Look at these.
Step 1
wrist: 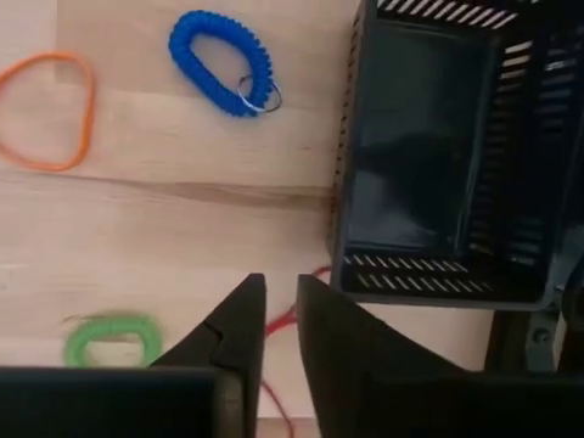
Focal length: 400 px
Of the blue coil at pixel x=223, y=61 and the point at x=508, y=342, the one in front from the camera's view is the blue coil at pixel x=223, y=61.
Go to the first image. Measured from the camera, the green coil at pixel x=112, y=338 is 0.21 meters away.
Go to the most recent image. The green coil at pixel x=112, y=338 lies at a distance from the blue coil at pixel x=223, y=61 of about 0.16 meters.
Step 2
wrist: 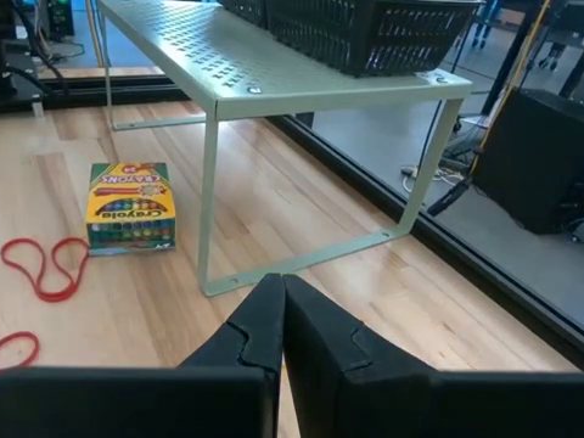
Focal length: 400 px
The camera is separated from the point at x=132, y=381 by 0.03 meters.
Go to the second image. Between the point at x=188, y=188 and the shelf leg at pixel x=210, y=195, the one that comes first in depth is the shelf leg at pixel x=210, y=195.
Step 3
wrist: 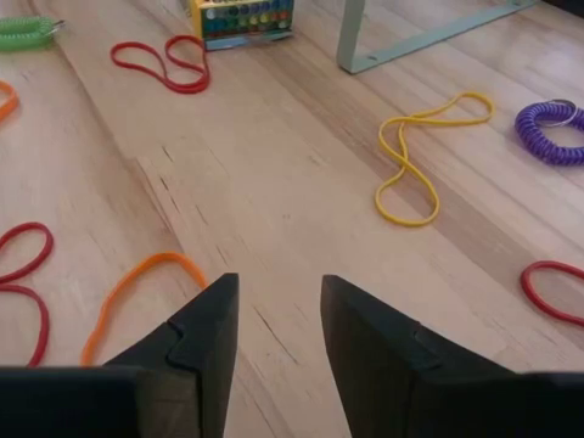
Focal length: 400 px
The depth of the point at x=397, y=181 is 0.22 meters.
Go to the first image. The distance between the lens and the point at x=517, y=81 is 0.22 meters.
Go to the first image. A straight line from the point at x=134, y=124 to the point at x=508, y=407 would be 0.20 meters long.
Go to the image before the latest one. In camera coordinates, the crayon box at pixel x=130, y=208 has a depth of 0.33 meters.
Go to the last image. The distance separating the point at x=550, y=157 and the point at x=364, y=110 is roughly 0.11 meters.
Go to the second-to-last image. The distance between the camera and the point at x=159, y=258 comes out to 0.32 meters.
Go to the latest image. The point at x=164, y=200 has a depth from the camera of 0.19 meters.
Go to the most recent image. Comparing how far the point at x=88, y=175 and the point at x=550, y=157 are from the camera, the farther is the point at x=550, y=157.
